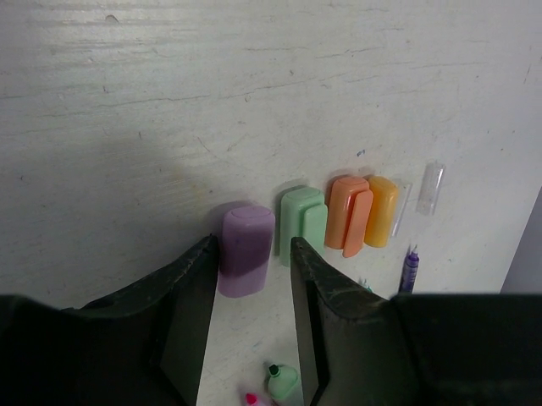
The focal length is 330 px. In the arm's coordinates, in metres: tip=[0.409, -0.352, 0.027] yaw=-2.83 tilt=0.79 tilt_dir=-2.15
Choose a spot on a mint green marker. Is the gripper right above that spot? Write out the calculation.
Mint green marker: pixel (303, 211)
Spot straight below the gripper: (252, 243)
Offset right in the picture ≈ 0.028 m
Offset up in the picture ≈ 0.010 m
Picture right, in the arm's axes = (cos(yaw), sin(yaw)) = (cos(-2.83), sin(-2.83)) = (-0.952, -0.307)
Picture up, in the arm's axes = (-sin(yaw), cos(yaw)) = (0.307, -0.952)
Move = offset right · picture right + offset up · picture up = 0.028 · (-0.952, -0.307) + 0.010 · (0.307, -0.952) = (-0.024, -0.018) m
Goal = tip + move = (0.409, -0.352) + (-0.024, -0.018) = (0.385, -0.370) m
Length of the move = √((-0.024)² + (-0.018)²) = 0.030 m
Lined up (within 0.02 m)? 0.030 ≥ 0.02, so no
